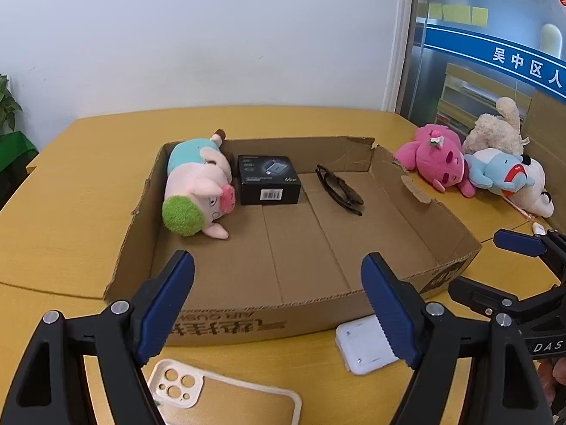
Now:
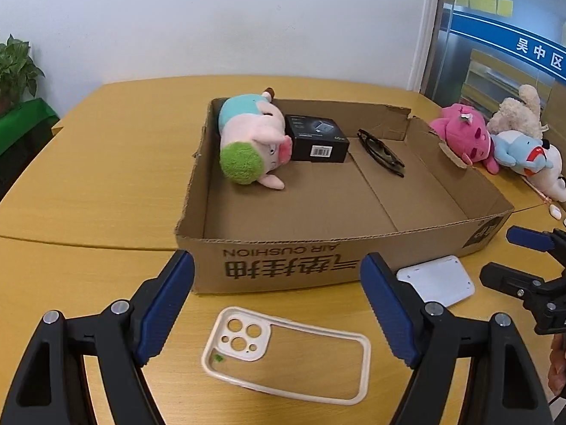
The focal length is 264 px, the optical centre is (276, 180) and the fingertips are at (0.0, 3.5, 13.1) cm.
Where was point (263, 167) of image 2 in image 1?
[204, 219]
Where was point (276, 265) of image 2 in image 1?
[198, 327]
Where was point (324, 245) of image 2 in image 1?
[239, 313]
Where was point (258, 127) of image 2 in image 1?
[196, 179]
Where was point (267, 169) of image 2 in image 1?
[209, 220]
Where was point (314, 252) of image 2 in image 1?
[230, 318]
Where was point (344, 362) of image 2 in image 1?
[274, 415]
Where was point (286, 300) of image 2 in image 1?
[220, 355]
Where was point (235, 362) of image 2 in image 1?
[171, 408]
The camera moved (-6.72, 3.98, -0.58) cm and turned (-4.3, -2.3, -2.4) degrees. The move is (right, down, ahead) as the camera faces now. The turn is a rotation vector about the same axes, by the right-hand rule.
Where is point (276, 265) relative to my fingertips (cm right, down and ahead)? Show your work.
In image 1: (198, 327)
Lens distortion: too large to triangulate
Estimated depth ≈ 22.0 cm
Right of the camera ≈ 0.0 cm
Down from the camera ≈ 7.4 cm
From the fingertips = (right, down, depth) − fingertips = (0.0, 7.4, 22.0) − (0.0, 3.5, 13.1) = (0.0, 3.9, 8.9) cm
If I closed now, would that point be between the fingertips? no
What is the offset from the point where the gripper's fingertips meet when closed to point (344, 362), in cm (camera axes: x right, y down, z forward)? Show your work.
In image 1: (274, 415)
Lens distortion: too large to triangulate
Estimated depth ≈ 19.7 cm
Right of the camera ≈ 6.4 cm
Down from the camera ≈ 17.0 cm
From the fingertips = (right, down, depth) − fingertips = (6.4, 17.0, 19.7) − (0.0, 3.5, 13.1) = (6.4, 13.5, 6.6) cm
If I closed now, would that point be between the fingertips? no
